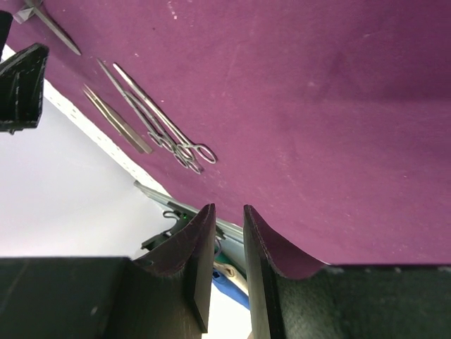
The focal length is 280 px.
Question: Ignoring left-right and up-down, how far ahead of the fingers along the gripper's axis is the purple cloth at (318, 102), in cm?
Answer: The purple cloth at (318, 102): 4.4 centimetres.

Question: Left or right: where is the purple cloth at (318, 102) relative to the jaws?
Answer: Going by the photo, right.

